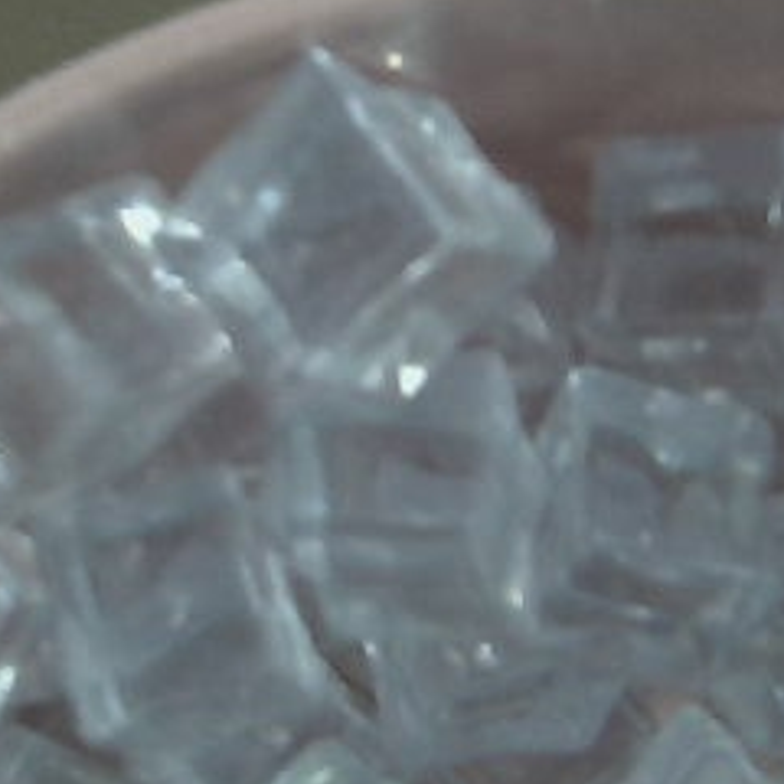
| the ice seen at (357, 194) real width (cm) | 2.9 |
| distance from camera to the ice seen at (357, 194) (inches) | 5.4 |
